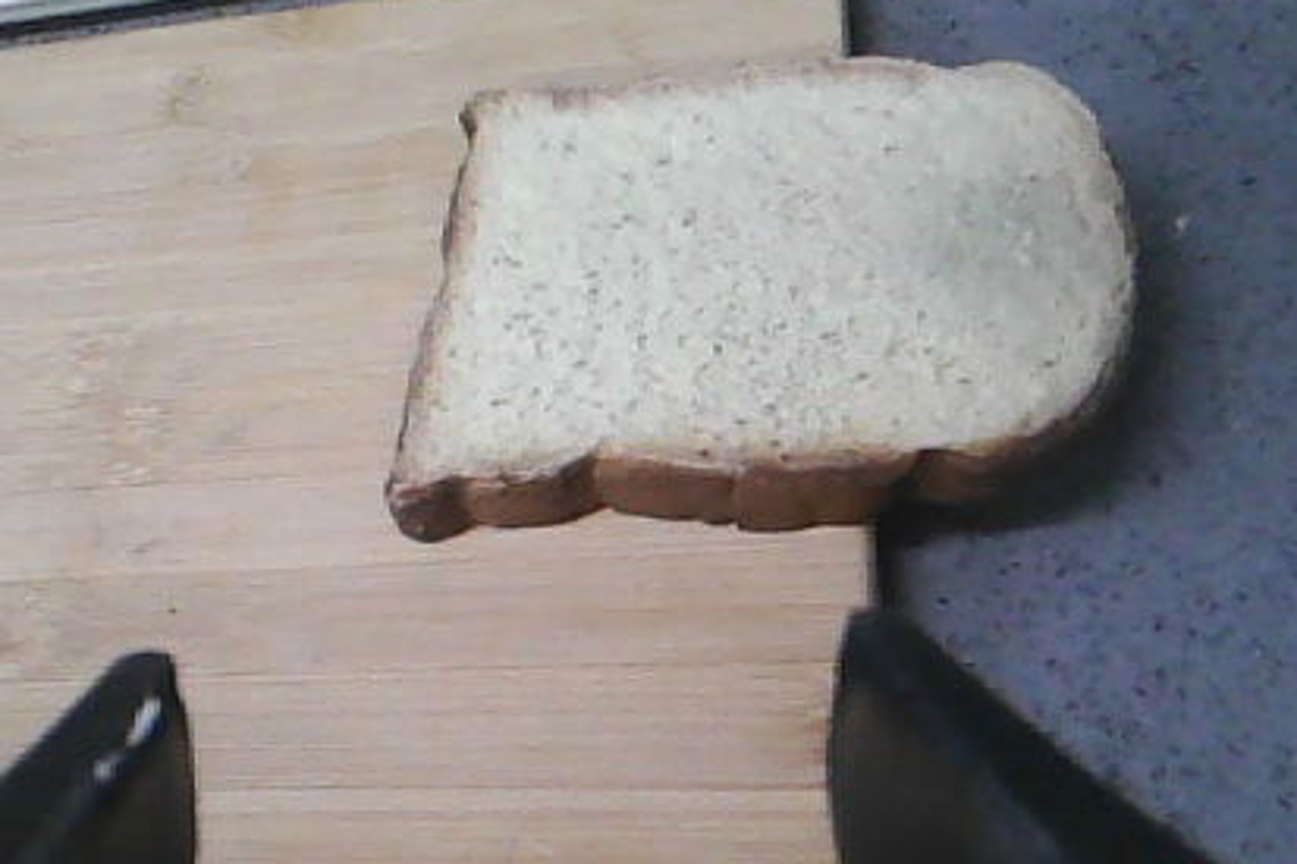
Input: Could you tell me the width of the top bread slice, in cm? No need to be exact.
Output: 13
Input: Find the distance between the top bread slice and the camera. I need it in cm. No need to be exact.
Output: 30
